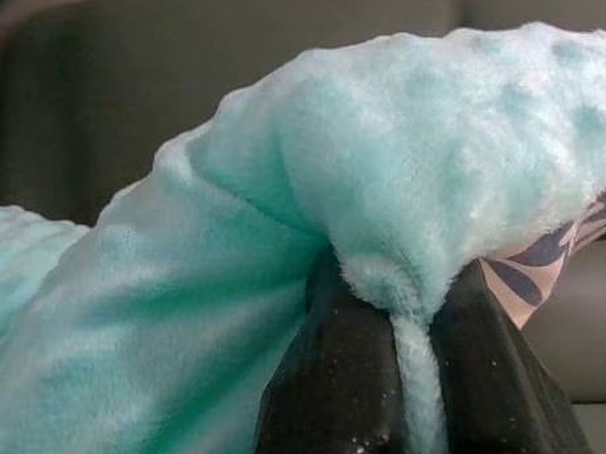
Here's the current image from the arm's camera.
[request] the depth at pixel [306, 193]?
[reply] 0.087m
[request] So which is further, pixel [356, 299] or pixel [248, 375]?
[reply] pixel [248, 375]
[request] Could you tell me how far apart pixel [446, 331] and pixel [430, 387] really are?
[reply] 0.008m
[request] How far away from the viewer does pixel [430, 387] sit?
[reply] 0.063m
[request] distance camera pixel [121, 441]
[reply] 0.083m
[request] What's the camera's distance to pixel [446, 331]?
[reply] 0.067m
